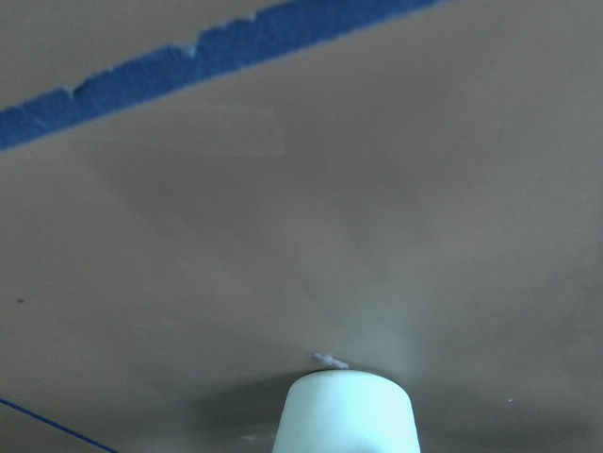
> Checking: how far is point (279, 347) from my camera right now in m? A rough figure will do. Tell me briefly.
0.19 meters.
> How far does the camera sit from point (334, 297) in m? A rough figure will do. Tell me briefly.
Point (334, 297) sits about 0.15 meters away.
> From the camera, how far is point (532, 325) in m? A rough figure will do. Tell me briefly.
I'd estimate 0.15 meters.
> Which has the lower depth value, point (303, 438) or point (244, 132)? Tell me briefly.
Point (244, 132), by the look of it.
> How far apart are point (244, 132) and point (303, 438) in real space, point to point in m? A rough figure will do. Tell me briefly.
About 0.13 meters.
